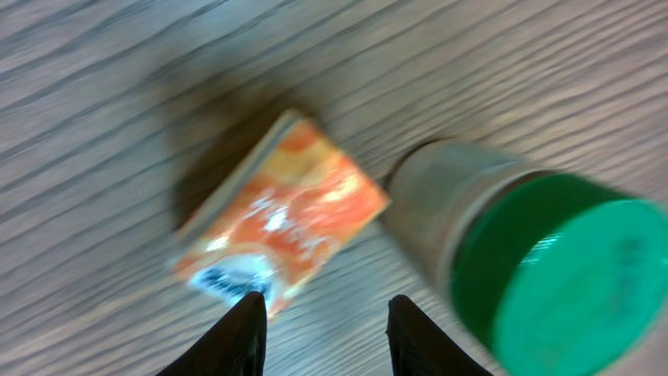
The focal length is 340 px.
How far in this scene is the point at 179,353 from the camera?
16.5 centimetres

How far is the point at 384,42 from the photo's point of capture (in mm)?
144

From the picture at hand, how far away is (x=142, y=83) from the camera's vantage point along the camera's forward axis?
125mm

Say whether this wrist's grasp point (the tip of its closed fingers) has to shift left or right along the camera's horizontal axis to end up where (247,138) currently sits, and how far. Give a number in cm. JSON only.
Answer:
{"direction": "left", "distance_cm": 3.4}

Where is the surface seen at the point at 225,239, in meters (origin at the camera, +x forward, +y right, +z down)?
(0.116, -0.036, 0.018)

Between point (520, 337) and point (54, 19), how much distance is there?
7.13 inches

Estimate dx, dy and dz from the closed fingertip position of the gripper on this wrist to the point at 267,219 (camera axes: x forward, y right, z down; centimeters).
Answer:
(2.2, -2.2, -2.3)

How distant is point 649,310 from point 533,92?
0.11 meters

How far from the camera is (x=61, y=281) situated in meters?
0.14

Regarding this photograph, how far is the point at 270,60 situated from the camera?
0.440ft

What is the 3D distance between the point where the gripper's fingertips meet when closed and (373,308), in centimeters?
10.2

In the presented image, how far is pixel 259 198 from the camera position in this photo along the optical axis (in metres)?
0.12

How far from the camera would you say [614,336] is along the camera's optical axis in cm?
11.1

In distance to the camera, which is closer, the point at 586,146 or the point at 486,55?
the point at 486,55

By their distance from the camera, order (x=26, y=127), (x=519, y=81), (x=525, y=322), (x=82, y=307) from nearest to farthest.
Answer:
(x=525, y=322)
(x=26, y=127)
(x=82, y=307)
(x=519, y=81)

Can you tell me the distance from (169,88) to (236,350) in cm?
10.2

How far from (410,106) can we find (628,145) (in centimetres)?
14.9

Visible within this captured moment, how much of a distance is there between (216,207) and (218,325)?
0.05m

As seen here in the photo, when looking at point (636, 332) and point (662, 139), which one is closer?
point (636, 332)

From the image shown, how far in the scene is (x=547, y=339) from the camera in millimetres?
104

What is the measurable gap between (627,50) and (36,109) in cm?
27.3

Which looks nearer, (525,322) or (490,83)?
(525,322)

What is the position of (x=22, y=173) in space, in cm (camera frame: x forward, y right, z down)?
(12.4, -11.4, -0.5)

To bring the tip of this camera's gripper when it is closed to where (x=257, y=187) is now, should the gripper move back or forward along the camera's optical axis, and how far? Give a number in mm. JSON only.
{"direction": "forward", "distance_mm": 19}

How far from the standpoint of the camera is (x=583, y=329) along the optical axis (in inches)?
4.18

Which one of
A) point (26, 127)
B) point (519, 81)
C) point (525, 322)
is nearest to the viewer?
point (525, 322)

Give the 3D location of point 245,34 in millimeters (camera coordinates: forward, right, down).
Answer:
(129, -33, -58)
